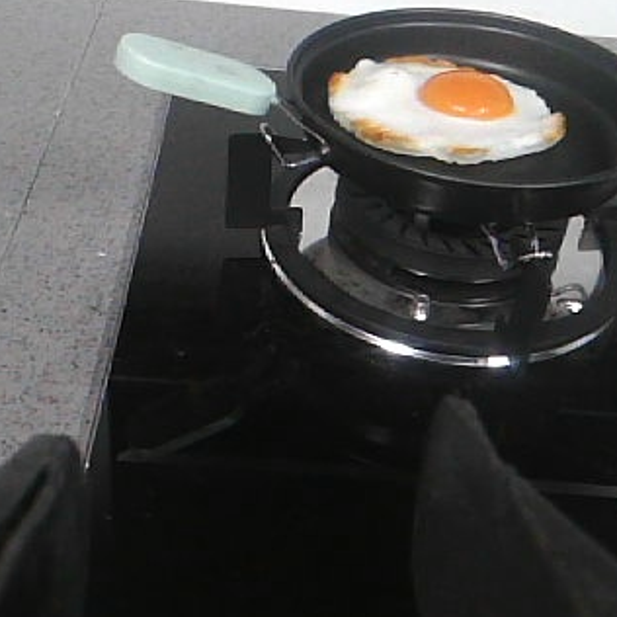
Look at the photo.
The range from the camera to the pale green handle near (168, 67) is 351 mm.
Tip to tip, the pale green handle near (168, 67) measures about 63 mm.
